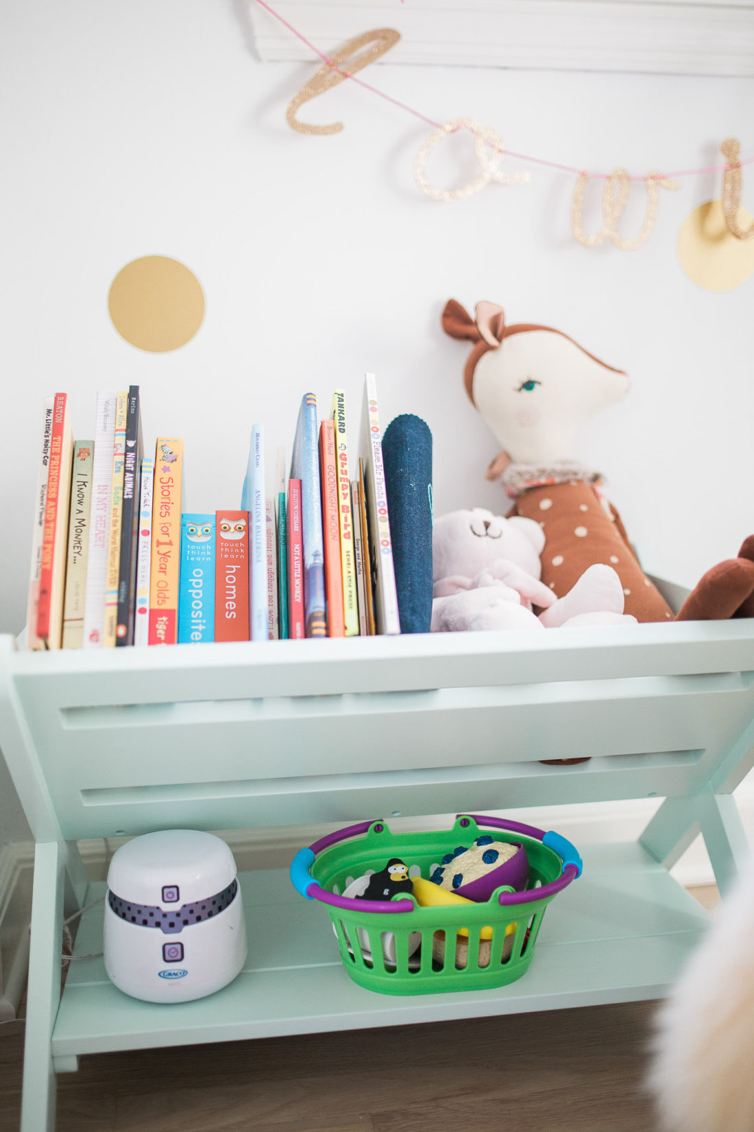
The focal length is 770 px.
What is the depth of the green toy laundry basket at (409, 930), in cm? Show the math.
Edge pixels: (292, 883), (582, 861)
Real size ≈ 33.5 cm
Apparent size = √((582 − 292)² + (883 − 861)²) = 291 px
Depth = focal length × real size / apparent size = 770 × 33.5 / 291 = 88.6 cm
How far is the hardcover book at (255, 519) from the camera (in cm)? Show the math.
Edge pixels: (253, 425), (258, 640)
Real size ≈ 23.0 cm
Apparent size = √((258 − 253)² + (640 − 425)²) = 215 px
Depth = focal length × real size / apparent size = 770 × 23.0 / 215 = 82.4 cm
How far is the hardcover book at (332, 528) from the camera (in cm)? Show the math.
Edge pixels: (325, 419), (336, 637)
Real size ≈ 23.4 cm
Apparent size = √((336 − 325)² + (637 − 419)²) = 218 px
Depth = focal length × real size / apparent size = 770 × 23.4 / 218 = 82.7 cm
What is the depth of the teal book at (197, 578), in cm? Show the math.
Edge pixels: (197, 514), (196, 642)
Real size ≈ 14.5 cm
Apparent size = √((197 − 196)² + (642 − 514)²) = 128 px
Depth = focal length × real size / apparent size = 770 × 14.5 / 128 = 87.2 cm
